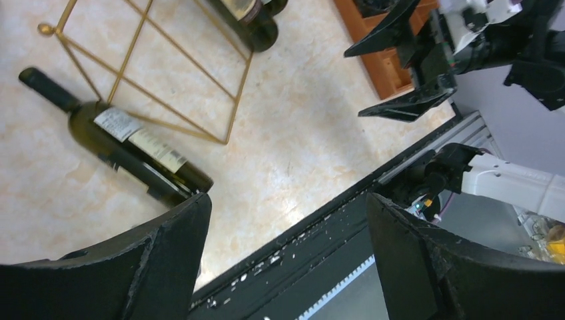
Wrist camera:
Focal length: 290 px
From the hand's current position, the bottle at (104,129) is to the left.
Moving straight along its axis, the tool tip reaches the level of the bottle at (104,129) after 19.5 centimeters.
